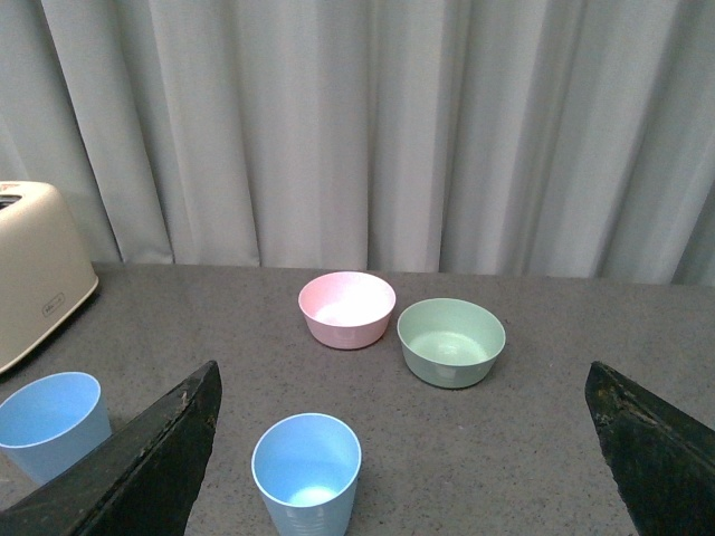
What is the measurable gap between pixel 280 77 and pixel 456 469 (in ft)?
1.62

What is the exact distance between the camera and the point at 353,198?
0.64 m

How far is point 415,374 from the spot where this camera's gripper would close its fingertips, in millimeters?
406

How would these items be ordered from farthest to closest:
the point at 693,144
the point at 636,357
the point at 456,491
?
the point at 693,144 → the point at 636,357 → the point at 456,491

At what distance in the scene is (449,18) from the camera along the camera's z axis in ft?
1.68

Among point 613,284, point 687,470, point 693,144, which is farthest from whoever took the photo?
point 613,284

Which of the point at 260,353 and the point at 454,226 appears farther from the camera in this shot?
the point at 454,226

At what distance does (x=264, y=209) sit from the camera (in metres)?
0.68

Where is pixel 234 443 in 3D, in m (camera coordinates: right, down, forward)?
(-0.118, 0.162, 0.420)

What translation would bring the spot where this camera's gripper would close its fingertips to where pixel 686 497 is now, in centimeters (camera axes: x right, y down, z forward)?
(4.7, 1.5, -2.7)

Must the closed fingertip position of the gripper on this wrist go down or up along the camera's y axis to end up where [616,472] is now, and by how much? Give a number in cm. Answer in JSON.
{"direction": "down", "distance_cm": 1.8}

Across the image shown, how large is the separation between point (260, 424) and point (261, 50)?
446 mm

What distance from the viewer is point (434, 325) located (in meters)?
0.55

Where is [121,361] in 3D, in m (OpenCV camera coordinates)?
(-0.280, 0.104, 0.523)

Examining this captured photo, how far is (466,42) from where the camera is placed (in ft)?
1.83

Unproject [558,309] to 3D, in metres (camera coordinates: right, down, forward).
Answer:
(0.276, 0.051, 0.612)

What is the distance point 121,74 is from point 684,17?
0.69 meters

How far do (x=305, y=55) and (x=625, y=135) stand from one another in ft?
1.40

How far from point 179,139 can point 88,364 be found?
0.31m

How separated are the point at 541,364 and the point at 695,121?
1.263ft

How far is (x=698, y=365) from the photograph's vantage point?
0.51 metres

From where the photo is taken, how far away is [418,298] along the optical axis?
0.64m

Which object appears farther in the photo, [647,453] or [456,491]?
[456,491]

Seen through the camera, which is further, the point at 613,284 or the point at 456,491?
the point at 613,284

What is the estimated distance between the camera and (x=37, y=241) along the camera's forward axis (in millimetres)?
524

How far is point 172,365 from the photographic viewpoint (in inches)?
20.22

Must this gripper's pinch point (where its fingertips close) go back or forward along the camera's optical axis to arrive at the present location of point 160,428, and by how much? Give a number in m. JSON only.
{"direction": "back", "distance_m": 0.025}
